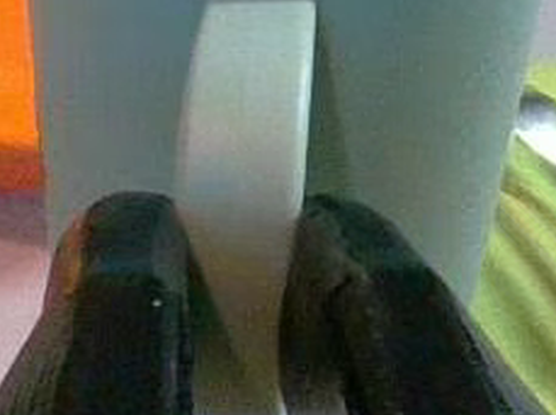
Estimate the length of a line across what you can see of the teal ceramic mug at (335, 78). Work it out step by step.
True span ≈ 6.8 cm
Endpoints: (40, 115), (524, 56)
Apparent span = √((524 - 40)² + (115 - 56)²) = 488 px
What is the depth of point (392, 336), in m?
0.070
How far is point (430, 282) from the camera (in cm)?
7.5
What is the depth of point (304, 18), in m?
0.105
